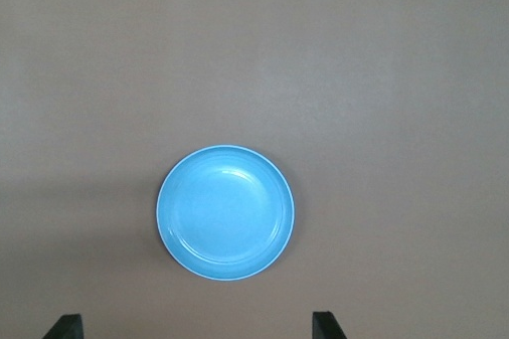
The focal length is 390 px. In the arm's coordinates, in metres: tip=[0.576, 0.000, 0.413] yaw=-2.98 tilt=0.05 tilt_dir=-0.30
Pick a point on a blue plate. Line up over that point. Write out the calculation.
Blue plate: pixel (225, 200)
Where the gripper would land: (226, 190)
Gap right in the picture ≈ 0.000 m
Gap up in the picture ≈ -0.015 m
Picture right, in the arm's axes = (cos(yaw), sin(yaw)) = (cos(-2.98), sin(-2.98)) = (-0.987, -0.161)
Picture up, in the arm's axes = (-sin(yaw), cos(yaw)) = (0.161, -0.987)
Move = gap right × picture right + gap up × picture up = 0.000 × (-0.987, -0.161) + (-0.015) × (0.161, -0.987) = (-0.002, 0.015) m
Goal = tip + move = (0.576, 0.000) + (-0.002, 0.015) = (0.574, 0.015) m
Distance to move = √((-0.002)² + 0.015²) = 0.015 m
Lined up before moving (within 0.02 m)? 0.015 < 0.02, so yes
